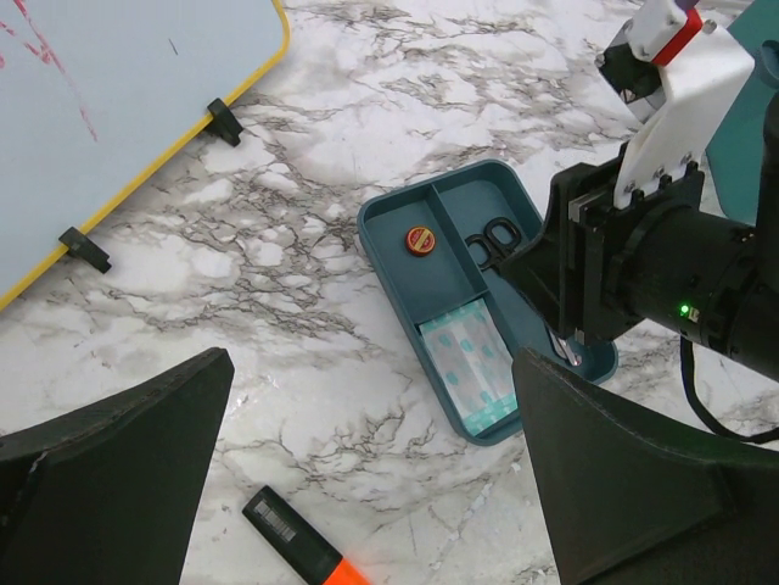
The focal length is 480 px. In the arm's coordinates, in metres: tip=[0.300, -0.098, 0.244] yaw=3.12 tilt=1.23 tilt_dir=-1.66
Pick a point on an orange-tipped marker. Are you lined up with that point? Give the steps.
Orange-tipped marker: at (290, 535)
Going straight down, the gripper lands at: (325, 426)
Error right in the image ≈ -0.021 m
Error up in the image ≈ -0.073 m
Image right, in the arm's axes = (cos(yaw), sin(yaw)) = (cos(3.12), sin(3.12)) = (-1.000, 0.022)
Image up, in the arm's axes = (-sin(yaw), cos(yaw)) = (-0.022, -1.000)
Move = error right * image right + error up * image up = -0.021 * (-1.000, 0.022) + (-0.073) * (-0.022, -1.000) = (0.023, 0.073) m
Target = tip + move = (0.300, -0.098) + (0.023, 0.073) = (0.323, -0.025) m
Distance to move = sqrt(0.023^2 + 0.073^2) = 0.077 m
Lined up (within 0.02 m)? 0.077 >= 0.02, so no
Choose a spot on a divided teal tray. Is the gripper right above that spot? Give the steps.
Divided teal tray: at (455, 204)
Going straight down, the gripper lands at: (325, 426)
Error right in the image ≈ 0.109 m
Error up in the image ≈ 0.199 m
Image right, in the arm's axes = (cos(yaw), sin(yaw)) = (cos(3.12), sin(3.12)) = (-1.000, 0.022)
Image up, in the arm's axes = (-sin(yaw), cos(yaw)) = (-0.022, -1.000)
Move = error right * image right + error up * image up = 0.109 * (-1.000, 0.022) + 0.199 * (-0.022, -1.000) = (-0.113, -0.197) m
Target = tip + move = (0.300, -0.098) + (-0.113, -0.197) = (0.187, -0.295) m
Distance to move = sqrt((-0.113)^2 + (-0.197)^2) = 0.227 m
Lined up (within 0.02 m)? 0.227 >= 0.02, so no
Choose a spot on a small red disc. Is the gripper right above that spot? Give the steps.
Small red disc: at (420, 240)
Going straight down, the gripper lands at: (325, 426)
Error right in the image ≈ 0.073 m
Error up in the image ≈ 0.155 m
Image right, in the arm's axes = (cos(yaw), sin(yaw)) = (cos(3.12), sin(3.12)) = (-1.000, 0.022)
Image up, in the arm's axes = (-sin(yaw), cos(yaw)) = (-0.022, -1.000)
Move = error right * image right + error up * image up = 0.073 * (-1.000, 0.022) + 0.155 * (-0.022, -1.000) = (-0.076, -0.153) m
Target = tip + move = (0.300, -0.098) + (-0.076, -0.153) = (0.224, -0.251) m
Distance to move = sqrt((-0.076)^2 + (-0.153)^2) = 0.171 m
Lined up (within 0.02 m)? 0.171 >= 0.02, so no
